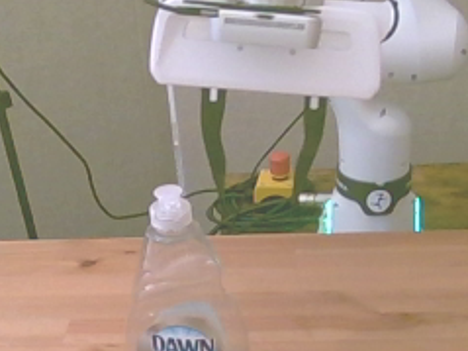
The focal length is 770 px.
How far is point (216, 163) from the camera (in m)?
0.681
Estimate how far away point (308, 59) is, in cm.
64.0
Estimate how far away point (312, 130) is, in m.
0.667
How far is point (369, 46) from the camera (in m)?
0.634
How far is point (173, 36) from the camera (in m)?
0.638
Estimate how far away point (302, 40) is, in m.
0.637
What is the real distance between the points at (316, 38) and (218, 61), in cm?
8.4
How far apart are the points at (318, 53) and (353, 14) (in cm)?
4.1
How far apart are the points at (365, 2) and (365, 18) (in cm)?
1.2
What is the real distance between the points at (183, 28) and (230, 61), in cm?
4.7
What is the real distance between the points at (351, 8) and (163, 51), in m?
0.159
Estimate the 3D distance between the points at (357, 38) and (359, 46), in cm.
0.6
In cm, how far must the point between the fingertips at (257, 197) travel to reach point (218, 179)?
4.1
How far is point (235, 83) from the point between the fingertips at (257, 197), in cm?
10.5
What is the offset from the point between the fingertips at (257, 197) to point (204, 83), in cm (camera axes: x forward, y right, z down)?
-4.9, -4.5, -9.0
